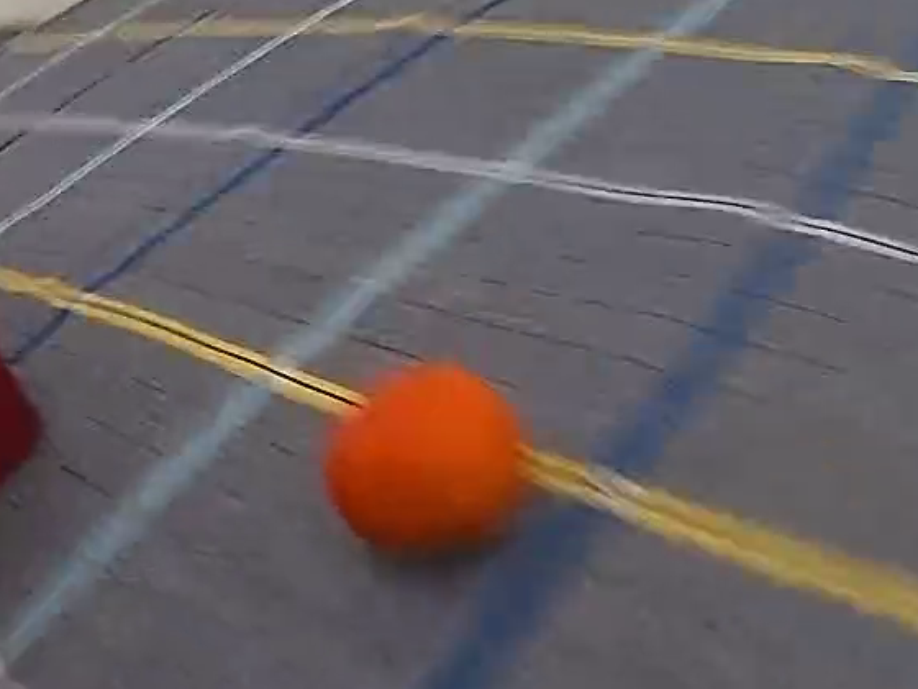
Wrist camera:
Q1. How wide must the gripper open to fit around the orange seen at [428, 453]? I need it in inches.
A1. 1.6 inches

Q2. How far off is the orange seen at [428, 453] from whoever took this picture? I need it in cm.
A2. 19.4 centimeters

